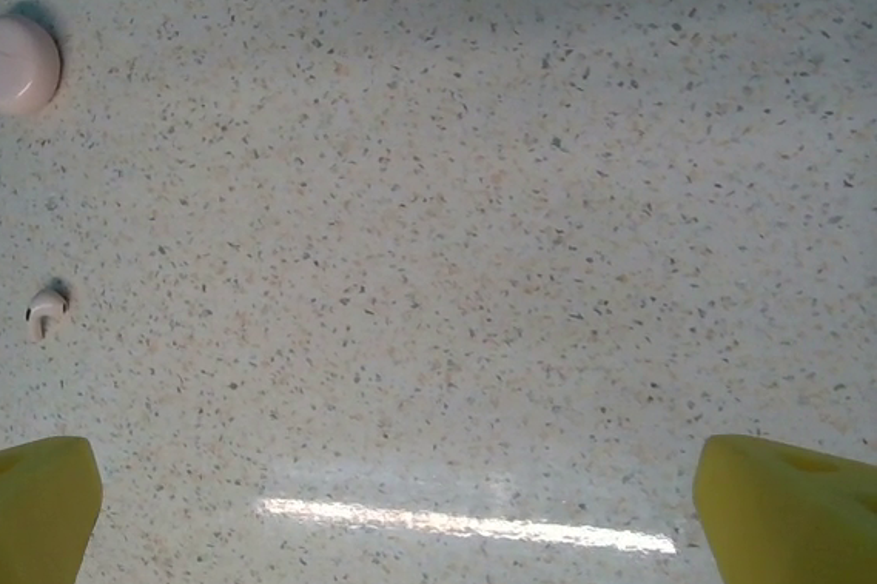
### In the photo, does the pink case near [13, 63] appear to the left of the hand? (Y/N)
Y

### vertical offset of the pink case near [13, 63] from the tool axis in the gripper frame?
up by 0.9 inches

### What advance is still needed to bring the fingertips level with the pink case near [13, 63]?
about 9.1 inches

